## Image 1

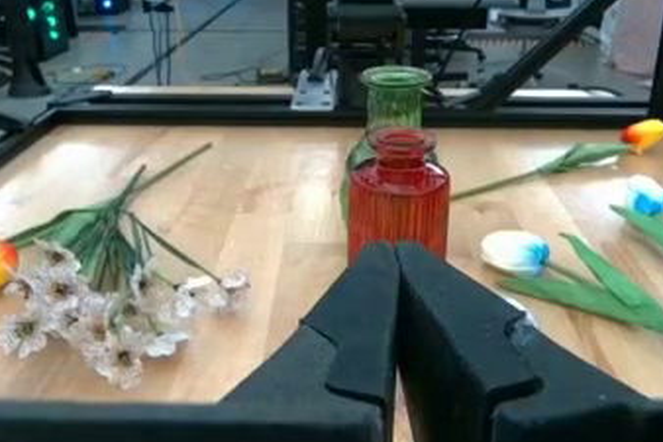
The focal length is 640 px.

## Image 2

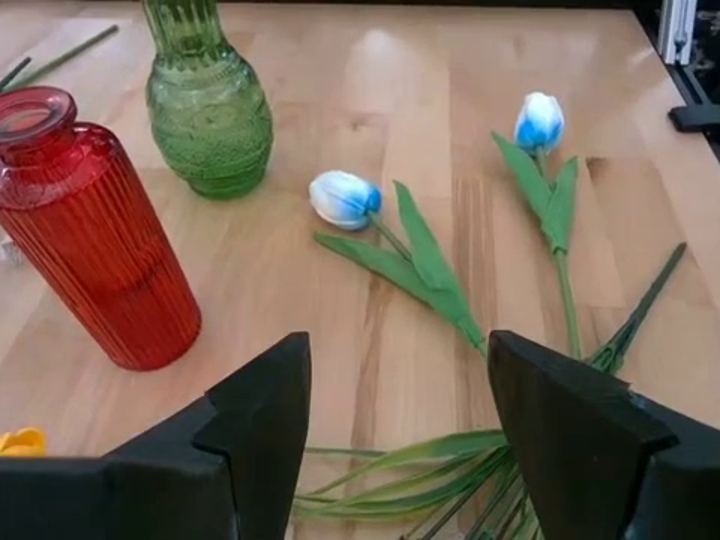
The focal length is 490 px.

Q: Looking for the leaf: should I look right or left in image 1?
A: Right.
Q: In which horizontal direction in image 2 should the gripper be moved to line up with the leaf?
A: Right.
